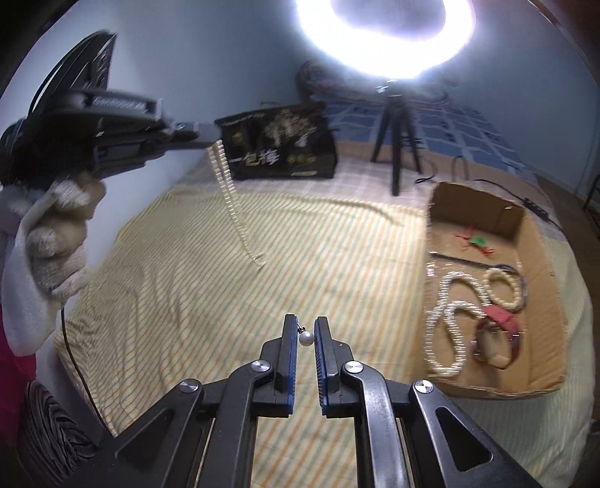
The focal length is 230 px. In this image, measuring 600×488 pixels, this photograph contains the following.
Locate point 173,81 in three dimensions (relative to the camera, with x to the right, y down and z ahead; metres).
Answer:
(-0.347, -0.484, 0.409)

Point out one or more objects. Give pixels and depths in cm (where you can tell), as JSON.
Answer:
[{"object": "small pearl earring", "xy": [306, 339], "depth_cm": 11.8}, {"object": "open cardboard box", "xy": [473, 202], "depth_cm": 25.7}, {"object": "necklace", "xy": [233, 202]}, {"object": "striped cloth", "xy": [188, 281], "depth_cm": 30.2}]

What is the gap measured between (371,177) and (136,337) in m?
0.478

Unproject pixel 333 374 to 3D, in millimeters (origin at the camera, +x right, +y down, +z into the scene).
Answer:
(11, 39, 73)

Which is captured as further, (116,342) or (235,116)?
(235,116)

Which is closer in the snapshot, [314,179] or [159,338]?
[159,338]

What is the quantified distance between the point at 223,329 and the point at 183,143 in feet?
0.653

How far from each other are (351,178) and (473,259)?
26.6cm

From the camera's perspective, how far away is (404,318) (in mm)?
222

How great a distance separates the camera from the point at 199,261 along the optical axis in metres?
0.326

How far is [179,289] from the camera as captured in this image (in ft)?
0.971

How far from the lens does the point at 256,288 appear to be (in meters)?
0.280

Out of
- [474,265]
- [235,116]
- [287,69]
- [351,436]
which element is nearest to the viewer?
[351,436]

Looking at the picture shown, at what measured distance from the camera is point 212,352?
0.233 metres

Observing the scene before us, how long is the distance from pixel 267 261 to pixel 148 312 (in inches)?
7.72

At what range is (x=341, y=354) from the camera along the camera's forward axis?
0.282 ft

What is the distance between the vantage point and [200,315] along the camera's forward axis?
0.266 metres

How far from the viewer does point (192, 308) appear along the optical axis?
27.3cm
